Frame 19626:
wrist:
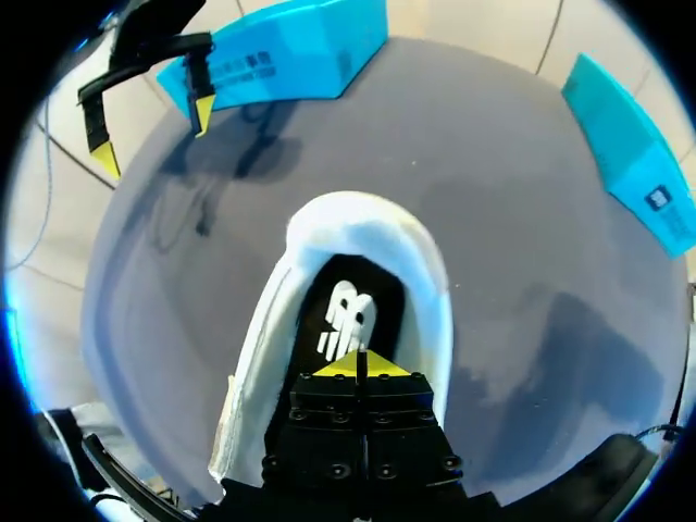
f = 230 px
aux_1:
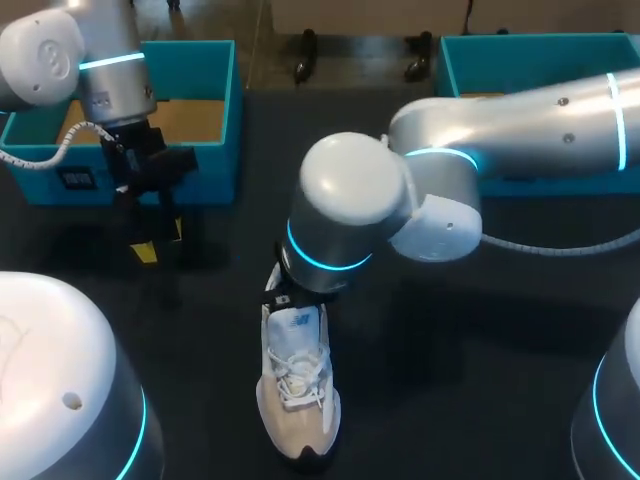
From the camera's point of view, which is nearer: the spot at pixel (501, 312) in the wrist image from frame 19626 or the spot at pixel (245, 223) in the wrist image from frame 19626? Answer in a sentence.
The nearer to the camera, of the spot at pixel (501, 312) in the wrist image from frame 19626 and the spot at pixel (245, 223) in the wrist image from frame 19626, is the spot at pixel (501, 312) in the wrist image from frame 19626.
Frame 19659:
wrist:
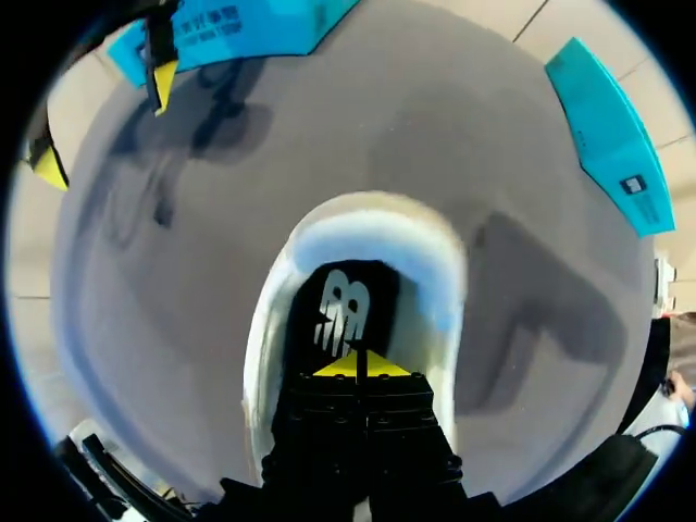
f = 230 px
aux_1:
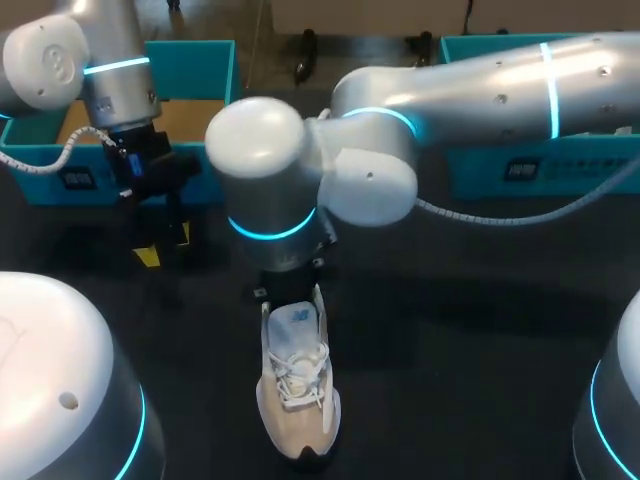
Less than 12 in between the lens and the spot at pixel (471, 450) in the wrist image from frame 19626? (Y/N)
Y
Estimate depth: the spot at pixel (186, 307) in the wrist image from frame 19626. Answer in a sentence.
Relative to the camera, the spot at pixel (186, 307) in the wrist image from frame 19626 sits at a depth of 7.3 in.
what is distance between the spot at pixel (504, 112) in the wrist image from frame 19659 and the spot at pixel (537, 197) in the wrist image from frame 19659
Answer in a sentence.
From the spot at pixel (504, 112) in the wrist image from frame 19659 to the spot at pixel (537, 197) in the wrist image from frame 19659 it is 4.4 in.
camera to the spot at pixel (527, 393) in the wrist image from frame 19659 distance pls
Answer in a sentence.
The depth of the spot at pixel (527, 393) in the wrist image from frame 19659 is 6.9 in.
